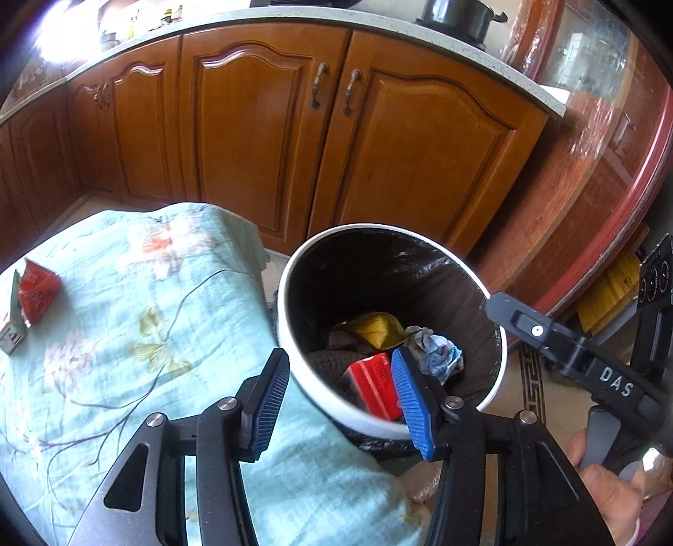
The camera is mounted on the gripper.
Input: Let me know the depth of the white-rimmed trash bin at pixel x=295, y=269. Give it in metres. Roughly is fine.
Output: About 0.19 metres
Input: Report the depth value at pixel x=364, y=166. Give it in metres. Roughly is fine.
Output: About 0.55 metres
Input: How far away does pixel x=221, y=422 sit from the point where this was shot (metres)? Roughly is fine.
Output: About 0.06 metres
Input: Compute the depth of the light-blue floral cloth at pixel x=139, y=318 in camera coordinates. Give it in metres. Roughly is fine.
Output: About 0.15 metres
